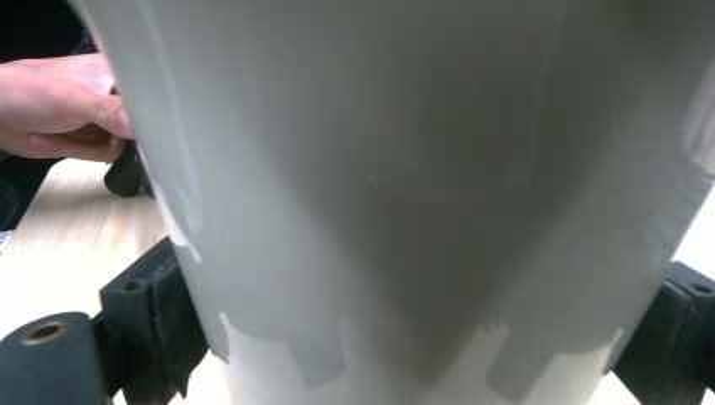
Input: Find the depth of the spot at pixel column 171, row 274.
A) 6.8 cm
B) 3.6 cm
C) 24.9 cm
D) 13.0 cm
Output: A)
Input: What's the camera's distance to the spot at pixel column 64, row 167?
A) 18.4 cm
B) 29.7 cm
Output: B)
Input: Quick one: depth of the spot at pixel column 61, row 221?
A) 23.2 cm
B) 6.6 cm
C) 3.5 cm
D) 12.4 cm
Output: A)
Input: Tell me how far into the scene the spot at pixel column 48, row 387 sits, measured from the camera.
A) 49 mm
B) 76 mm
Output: A)
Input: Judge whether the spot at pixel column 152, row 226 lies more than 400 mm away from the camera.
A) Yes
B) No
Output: B)
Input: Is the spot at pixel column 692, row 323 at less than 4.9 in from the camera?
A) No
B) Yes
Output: B)
